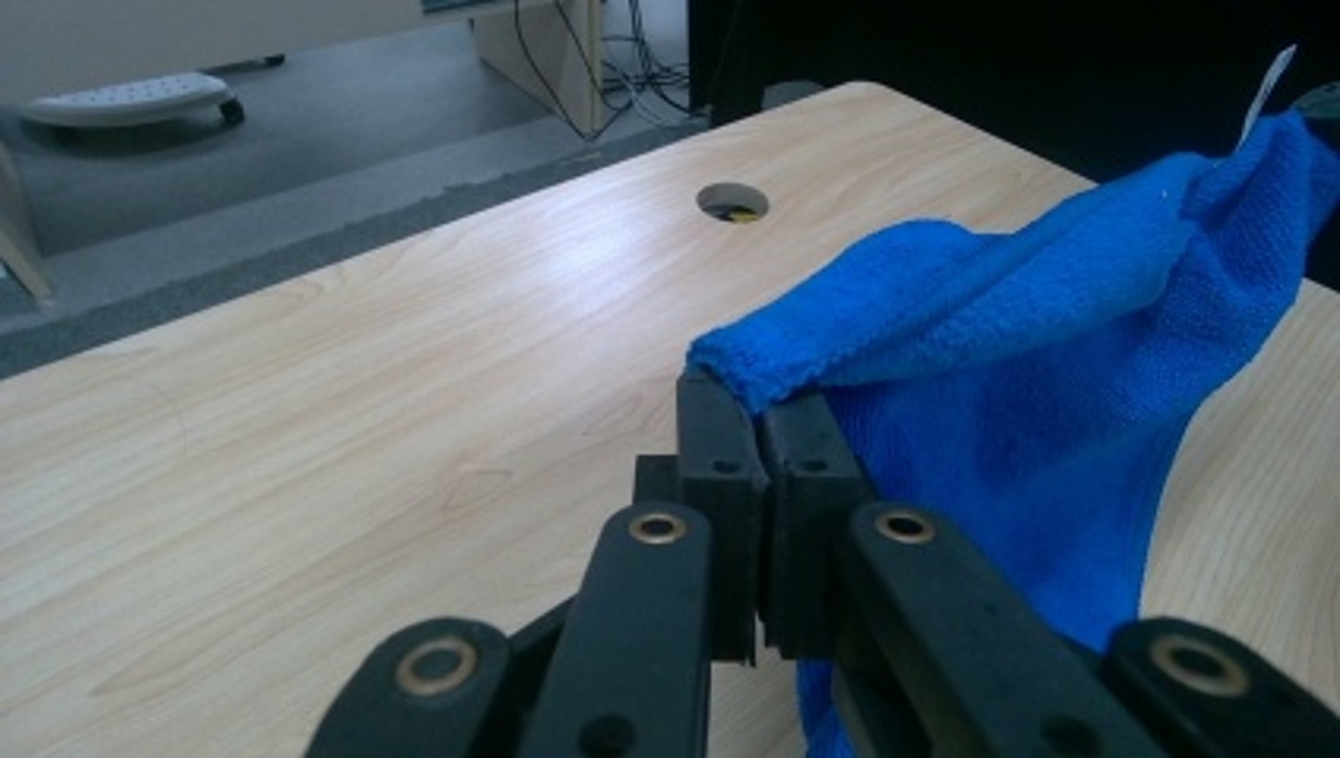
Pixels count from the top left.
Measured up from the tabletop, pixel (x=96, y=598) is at 0.0 centimetres.
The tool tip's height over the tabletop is 16.4 centimetres.
